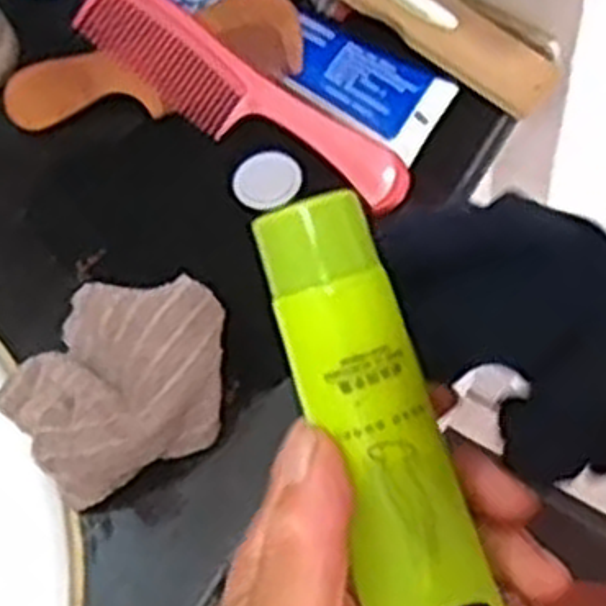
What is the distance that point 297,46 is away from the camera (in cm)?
64.1

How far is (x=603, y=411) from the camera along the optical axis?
0.291 metres

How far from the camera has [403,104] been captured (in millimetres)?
634

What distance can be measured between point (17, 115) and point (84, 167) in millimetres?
52

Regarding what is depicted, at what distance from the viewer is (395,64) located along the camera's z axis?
639 mm

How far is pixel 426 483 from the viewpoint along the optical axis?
0.277 m

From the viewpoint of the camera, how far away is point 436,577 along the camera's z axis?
27.5 cm

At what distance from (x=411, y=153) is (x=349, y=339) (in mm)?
370

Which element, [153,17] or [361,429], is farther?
[153,17]

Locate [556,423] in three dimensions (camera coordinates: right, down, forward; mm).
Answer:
(68, 32, 293)

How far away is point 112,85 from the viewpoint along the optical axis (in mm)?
667

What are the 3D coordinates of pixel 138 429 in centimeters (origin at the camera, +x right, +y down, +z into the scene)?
(-8.1, 6.3, 55.5)

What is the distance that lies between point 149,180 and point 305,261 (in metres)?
0.384

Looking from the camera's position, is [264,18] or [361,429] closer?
[361,429]

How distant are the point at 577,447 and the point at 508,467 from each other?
19 millimetres

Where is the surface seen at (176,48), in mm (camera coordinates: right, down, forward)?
(-70, -142, 653)

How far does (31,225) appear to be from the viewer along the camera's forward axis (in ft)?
2.172

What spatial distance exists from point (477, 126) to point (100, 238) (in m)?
0.222

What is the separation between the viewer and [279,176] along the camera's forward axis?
0.626m

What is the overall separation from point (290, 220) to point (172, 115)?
391 mm
